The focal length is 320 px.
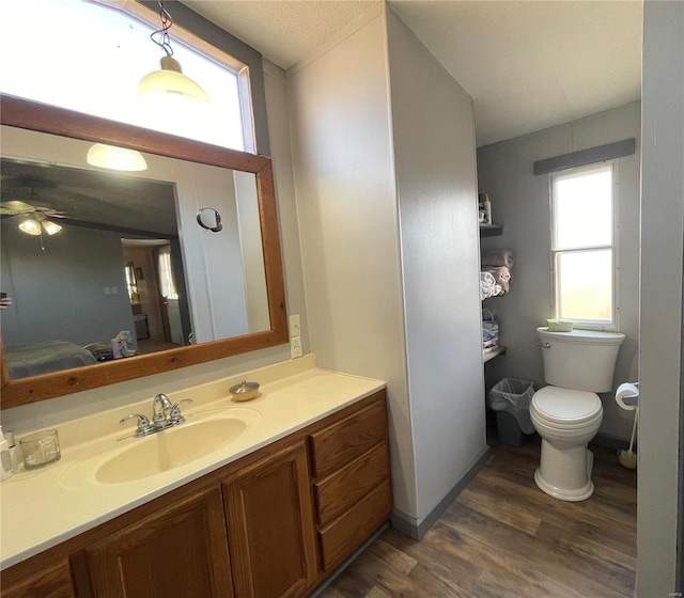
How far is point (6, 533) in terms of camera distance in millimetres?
709

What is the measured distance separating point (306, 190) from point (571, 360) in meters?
2.09

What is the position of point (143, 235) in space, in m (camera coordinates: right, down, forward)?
(-0.81, -0.26, 1.29)

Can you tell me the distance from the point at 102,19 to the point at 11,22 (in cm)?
30

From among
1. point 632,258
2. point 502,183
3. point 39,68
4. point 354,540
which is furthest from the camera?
point 502,183

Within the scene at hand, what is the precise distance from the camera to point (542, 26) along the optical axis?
1.44m

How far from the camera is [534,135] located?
7.91 ft

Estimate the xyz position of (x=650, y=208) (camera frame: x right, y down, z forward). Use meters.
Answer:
(0.66, -0.19, 0.67)

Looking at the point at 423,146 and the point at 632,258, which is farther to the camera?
the point at 632,258

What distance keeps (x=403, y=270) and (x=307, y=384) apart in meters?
0.75

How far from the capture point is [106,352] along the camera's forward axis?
1181mm

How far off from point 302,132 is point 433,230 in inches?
34.3

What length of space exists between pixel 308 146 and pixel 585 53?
1496 mm

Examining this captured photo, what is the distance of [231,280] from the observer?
1548mm

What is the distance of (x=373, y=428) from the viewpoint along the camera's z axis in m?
1.49

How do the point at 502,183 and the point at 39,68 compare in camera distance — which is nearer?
the point at 39,68

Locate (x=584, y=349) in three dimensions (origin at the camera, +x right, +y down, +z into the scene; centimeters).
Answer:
(163, 34, 213)

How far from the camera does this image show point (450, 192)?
1.79 meters

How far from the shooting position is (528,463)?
214cm

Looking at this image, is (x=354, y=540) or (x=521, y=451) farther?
(x=521, y=451)

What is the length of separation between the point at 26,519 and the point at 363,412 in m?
1.09

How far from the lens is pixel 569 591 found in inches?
50.7

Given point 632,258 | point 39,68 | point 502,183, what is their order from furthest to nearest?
point 502,183 → point 632,258 → point 39,68
